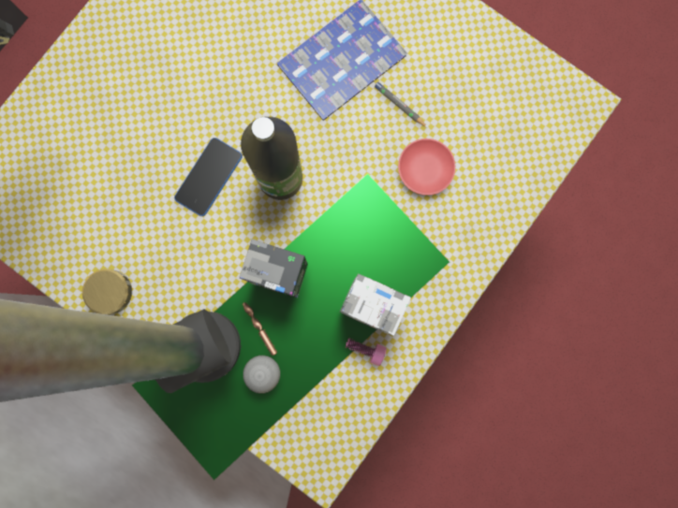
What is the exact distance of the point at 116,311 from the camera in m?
1.090

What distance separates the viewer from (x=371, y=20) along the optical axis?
3.859 ft

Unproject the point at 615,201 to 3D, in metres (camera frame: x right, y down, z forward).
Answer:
(0.992, -0.188, 2.124)

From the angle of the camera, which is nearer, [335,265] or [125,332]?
[125,332]

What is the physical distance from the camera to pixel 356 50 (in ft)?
3.837

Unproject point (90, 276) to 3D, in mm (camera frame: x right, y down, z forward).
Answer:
(-462, 42, 1091)

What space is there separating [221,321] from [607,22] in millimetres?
1909

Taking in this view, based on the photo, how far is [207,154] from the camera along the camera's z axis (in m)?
1.146

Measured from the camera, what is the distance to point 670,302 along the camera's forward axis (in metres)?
2.090

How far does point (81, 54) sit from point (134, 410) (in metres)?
0.876

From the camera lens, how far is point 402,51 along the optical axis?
46.09 inches

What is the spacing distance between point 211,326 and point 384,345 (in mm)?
343

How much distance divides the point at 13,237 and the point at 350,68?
0.731 m

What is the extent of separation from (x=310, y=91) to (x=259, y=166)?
0.318 meters

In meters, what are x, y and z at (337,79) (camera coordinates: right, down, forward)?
(-0.003, -0.345, 1.163)

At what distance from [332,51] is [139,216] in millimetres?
499

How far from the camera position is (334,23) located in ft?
3.853

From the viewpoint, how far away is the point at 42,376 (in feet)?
1.446

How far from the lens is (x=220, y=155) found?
3.760 ft
